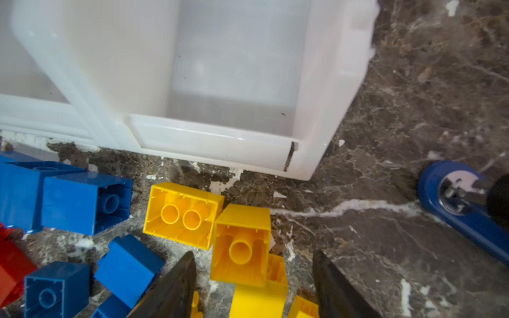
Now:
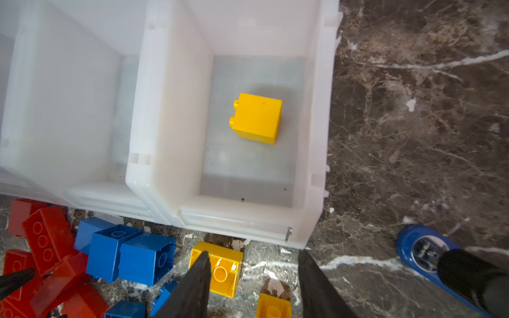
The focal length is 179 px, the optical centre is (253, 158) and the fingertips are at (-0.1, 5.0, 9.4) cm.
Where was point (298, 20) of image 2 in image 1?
out of view
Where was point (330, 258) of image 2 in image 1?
[335, 202]
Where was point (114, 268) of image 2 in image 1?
[34, 212]
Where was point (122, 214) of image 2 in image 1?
[47, 135]
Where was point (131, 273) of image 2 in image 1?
[61, 219]
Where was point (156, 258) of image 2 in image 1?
[98, 196]
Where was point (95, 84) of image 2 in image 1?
out of view
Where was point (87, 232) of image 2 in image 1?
out of view
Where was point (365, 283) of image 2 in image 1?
[376, 232]
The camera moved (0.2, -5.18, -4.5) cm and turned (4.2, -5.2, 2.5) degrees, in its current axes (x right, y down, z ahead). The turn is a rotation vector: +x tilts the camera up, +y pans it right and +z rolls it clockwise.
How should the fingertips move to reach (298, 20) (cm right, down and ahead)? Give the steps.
Match in image 1: out of view, so can't triangulate
Depth ~ 14.6 cm
Right of the camera ~ 3.7 cm
Down from the camera ~ -10.7 cm
Offset = (right, down, depth) - fingertips = (3.7, -10.7, 14.6) - (-0.1, 5.0, 9.4) = (3.8, -15.7, 5.2) cm
Would the fingertips close on that exact spot? no
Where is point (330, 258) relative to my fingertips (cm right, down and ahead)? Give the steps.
Match in image 1: (335, 202)
Lens distortion: small, but non-square pixels can throw off triangulation
Depth ~ 17.3 cm
Right of the camera ~ 7.5 cm
Down from the camera ~ 9.0 cm
Offset = (right, down, depth) - fingertips = (7.5, 9.0, 17.3) - (-0.1, 5.0, 9.4) = (7.6, 4.0, 7.9) cm
Would the fingertips close on that exact spot? no
